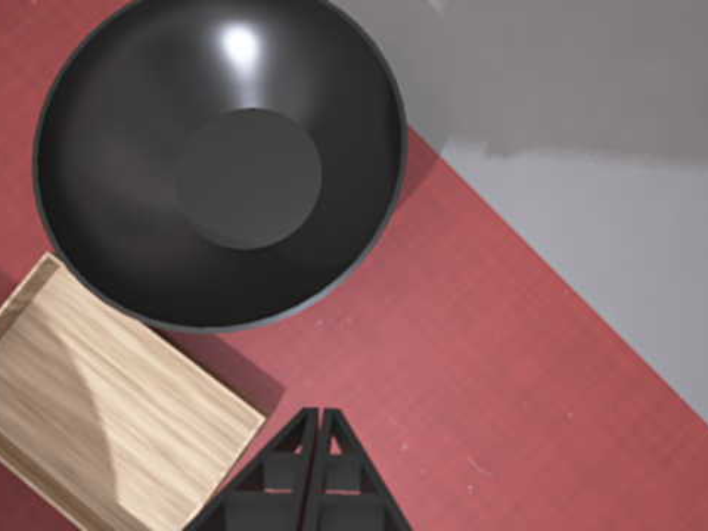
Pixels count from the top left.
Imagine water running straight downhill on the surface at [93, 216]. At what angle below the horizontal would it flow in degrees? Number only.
48
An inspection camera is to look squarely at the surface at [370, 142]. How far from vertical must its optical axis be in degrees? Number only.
44
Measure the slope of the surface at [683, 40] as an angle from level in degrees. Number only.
0
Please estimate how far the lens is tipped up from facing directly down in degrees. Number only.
11
